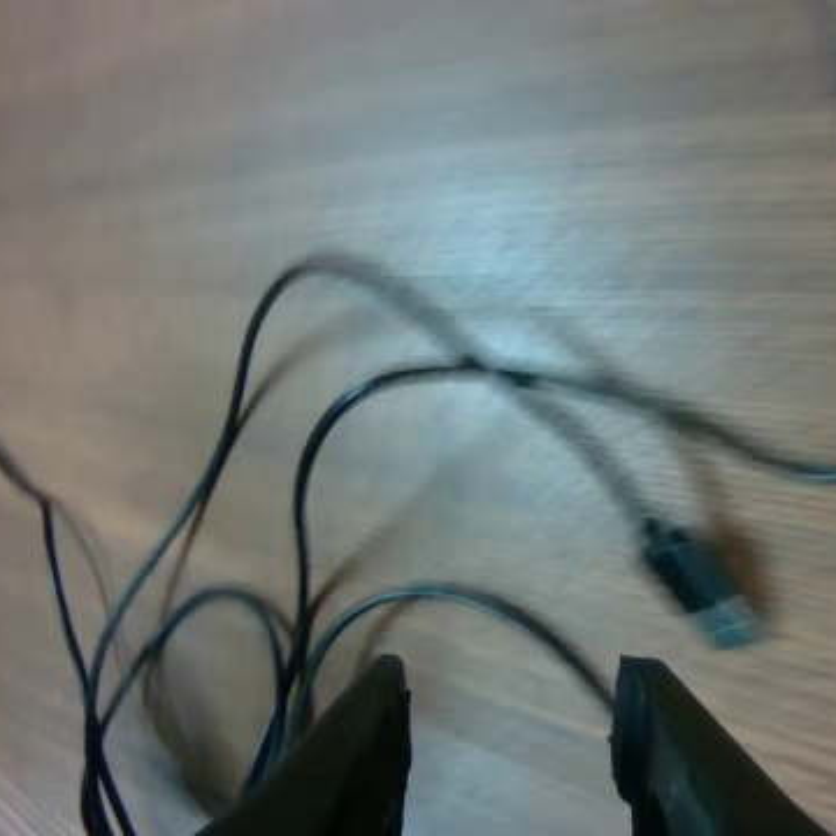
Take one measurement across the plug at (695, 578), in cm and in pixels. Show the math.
Actual size ≈ 3.5 cm
Endpoints: (649, 521), (746, 643)
Size in pixels = √((746 - 649)² + (643 - 521)²) = 156 px
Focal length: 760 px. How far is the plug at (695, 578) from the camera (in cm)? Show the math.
Distance from the camera = focal length × actual size / size in pixels = 760 × 3.5 / 156 = 17.1 cm
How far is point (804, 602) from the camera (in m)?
0.16
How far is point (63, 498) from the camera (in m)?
0.31
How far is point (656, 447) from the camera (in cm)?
18.2
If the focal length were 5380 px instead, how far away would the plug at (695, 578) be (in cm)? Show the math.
Distance from the camera = focal length × actual size / size in pixels = 5380 × 3.5 / 156 = 120.7 cm
